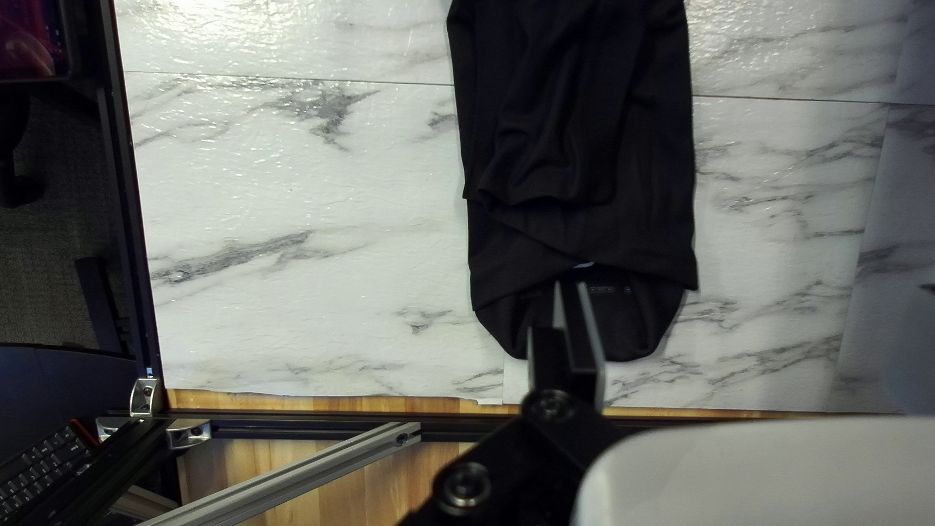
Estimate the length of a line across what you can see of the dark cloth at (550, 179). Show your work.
Physical span: about 18.6 cm
Opposite edges: (465, 183), (693, 174)
Apparent span = sqrt((693 - 465)^2 + (183 - 174)^2) = 228 px
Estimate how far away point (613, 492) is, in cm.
7.3
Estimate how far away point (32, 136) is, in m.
1.215
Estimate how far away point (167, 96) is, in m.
0.449
